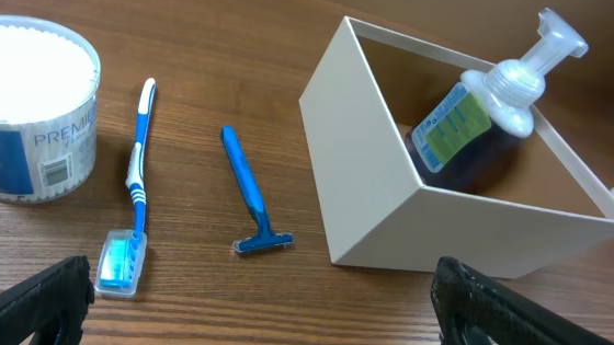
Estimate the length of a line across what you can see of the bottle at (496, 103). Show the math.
True size ≈ 7.6 cm
Opposite edges: (465, 72), (528, 135)
Size in pixels = √((528 − 465)² + (135 − 72)²) = 89 px
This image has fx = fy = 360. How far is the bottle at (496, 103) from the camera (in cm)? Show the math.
Depth = focal length × true size / size in pixels = 360 × 7.6 / 89 = 30.7 cm
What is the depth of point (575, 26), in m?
0.672
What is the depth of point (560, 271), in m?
0.345
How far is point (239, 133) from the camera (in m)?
0.322
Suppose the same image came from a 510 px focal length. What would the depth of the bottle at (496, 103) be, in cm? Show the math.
Depth = focal length × true size / size in pixels = 510 × 7.6 / 89 = 43.6 cm
